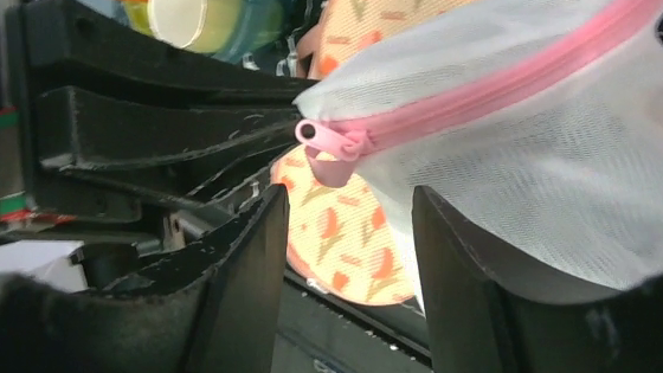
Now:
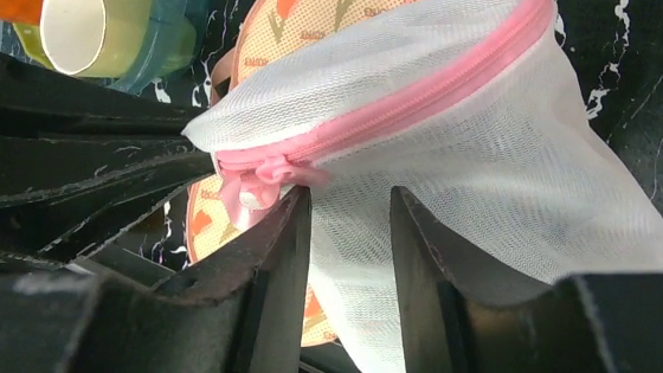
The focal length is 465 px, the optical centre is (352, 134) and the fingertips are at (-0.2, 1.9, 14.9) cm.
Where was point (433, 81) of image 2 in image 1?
[511, 73]
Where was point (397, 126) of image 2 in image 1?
[469, 114]
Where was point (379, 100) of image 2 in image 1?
[456, 88]
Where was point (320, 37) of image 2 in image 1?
[399, 17]
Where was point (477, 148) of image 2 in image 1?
[550, 142]
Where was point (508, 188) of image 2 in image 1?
[583, 185]
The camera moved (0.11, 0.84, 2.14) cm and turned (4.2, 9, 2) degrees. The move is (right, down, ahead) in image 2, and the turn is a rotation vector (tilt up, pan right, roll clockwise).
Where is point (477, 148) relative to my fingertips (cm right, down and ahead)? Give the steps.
Same point in image 1: (550, 142)
Lens distortion: small
With the camera's turn undone = (550, 142) rotated by (-4.2, -9, -2) degrees = (470, 170)
Disparity in y = 170 - 148 = 22 px
Pixels from centre = 170 - 134 = 36 px
Depth = (focal length * move down - pixels from centre * move ahead) / disparity = (465 * 0.84 - 36 * 2.14) / 22 = (390.6 - 77.04) / 22 = 313.56 / 22 = 14.3 cm
Right of the camera = (x - centre x) * depth / focal length = (477 - 352) * 14.3 / 465 = 3.8 cm
Down from the camera = (y - centre y) * depth / focal length = (148 - 134) * 14.3 / 465 = 0.4 cm
Offset = (right, down, depth) - fingertips = (3.8, 0.4, 14.3) - (-0.2, 1.9, 14.9) = (4.0, -1.5, -0.6) cm
Would closing now pinch that exact spot? maybe
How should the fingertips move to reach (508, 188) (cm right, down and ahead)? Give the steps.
Same point in image 1: (583, 185)
Lens distortion: too large to triangulate
Estimated depth: about 16.1 cm
Right of the camera = (x - centre x) * depth / focal length = (508 - 352) * 16.1 / 465 = 5.4 cm
Down from the camera = (y - centre y) * depth / focal length = (188 - 134) * 16.1 / 465 = 1.9 cm
Offset = (right, down, depth) - fingertips = (5.4, 1.9, 16.1) - (-0.2, 1.9, 14.9) = (5.6, 0.0, 1.2) cm
Would closing now pinch that exact spot? no
